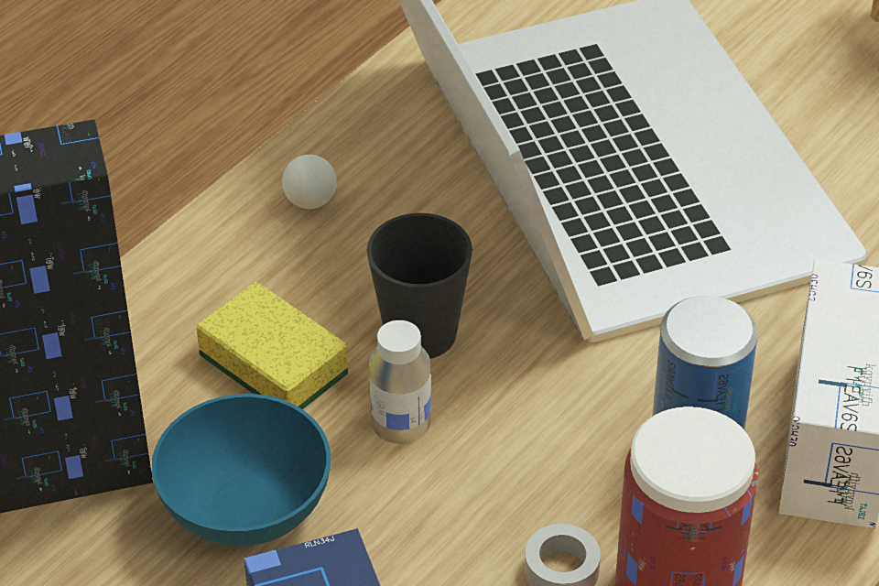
- The can located at (706,357) vs the surface at (721,43), which is nearer the lens?
= can located at (706,357)
- The surface at (736,452) vs the ball located at (309,181), which is nearer the lens?
= surface at (736,452)
- The surface at (838,417) vs the laptop located at (635,161), which is nearer the lens?
= surface at (838,417)
- Does the surface at (275,462) or the surface at (635,61) sit farther from the camera?
= surface at (635,61)
